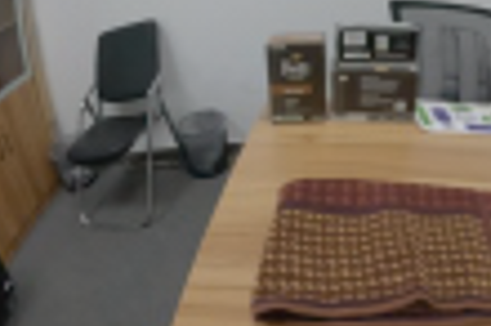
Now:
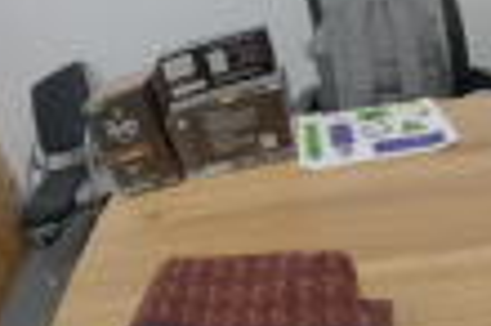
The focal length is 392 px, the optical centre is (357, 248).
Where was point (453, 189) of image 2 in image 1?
out of view
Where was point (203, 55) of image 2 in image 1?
[373, 35]
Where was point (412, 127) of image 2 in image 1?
[489, 119]
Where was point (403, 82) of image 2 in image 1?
[462, 94]
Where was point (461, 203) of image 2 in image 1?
out of view
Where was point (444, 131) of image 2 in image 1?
out of view
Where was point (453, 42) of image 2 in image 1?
out of view
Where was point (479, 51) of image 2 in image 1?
out of view
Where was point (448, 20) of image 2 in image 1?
out of view
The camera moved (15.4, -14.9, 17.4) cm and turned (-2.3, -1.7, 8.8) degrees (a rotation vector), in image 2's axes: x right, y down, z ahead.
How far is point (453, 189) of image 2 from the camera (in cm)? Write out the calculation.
In image 1: out of view, so can't triangulate
Depth: about 39.1 cm
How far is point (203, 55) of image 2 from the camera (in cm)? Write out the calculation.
In image 1: (373, 35)
Lens distortion: too large to triangulate
Depth: about 36.1 cm
